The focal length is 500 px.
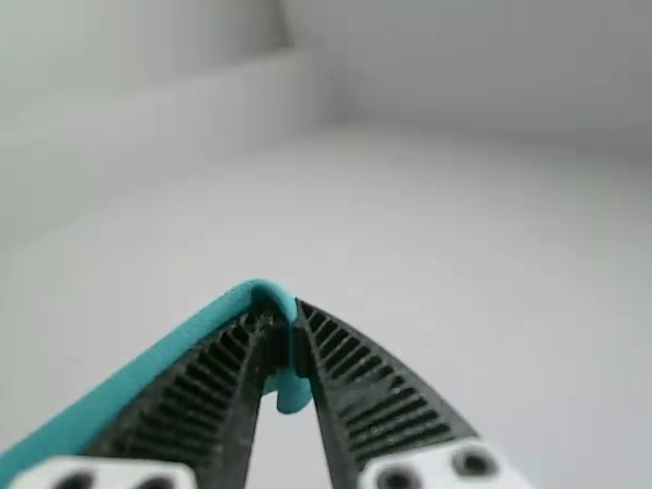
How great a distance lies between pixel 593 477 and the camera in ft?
0.882

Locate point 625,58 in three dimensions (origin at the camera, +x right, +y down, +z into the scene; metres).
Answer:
(0.344, -0.214, 0.574)

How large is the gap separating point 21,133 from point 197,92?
1.057 feet

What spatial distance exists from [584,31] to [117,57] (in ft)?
2.671

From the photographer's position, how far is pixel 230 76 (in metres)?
1.011

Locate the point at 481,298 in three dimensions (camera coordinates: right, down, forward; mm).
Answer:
(133, 46, 431)

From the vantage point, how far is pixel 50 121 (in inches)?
36.21

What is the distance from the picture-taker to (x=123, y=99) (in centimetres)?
96.1

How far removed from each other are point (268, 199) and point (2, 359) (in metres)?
0.404

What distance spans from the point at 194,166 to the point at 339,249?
1.860ft

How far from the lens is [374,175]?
769 millimetres

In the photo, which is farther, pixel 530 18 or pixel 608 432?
pixel 530 18

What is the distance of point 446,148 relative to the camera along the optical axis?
0.800m

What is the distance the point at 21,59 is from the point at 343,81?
1.999ft

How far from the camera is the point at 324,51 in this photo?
106.1 centimetres

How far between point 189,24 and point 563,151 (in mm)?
757

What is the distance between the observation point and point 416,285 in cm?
47.3

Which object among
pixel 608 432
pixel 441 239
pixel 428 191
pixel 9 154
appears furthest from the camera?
pixel 9 154

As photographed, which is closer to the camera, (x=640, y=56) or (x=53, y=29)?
(x=640, y=56)

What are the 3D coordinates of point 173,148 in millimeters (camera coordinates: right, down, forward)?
(-307, -192, 1001)

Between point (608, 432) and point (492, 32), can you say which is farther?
point (492, 32)

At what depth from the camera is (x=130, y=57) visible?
3.219 feet

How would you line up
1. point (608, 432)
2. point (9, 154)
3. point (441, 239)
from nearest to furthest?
point (608, 432) → point (441, 239) → point (9, 154)
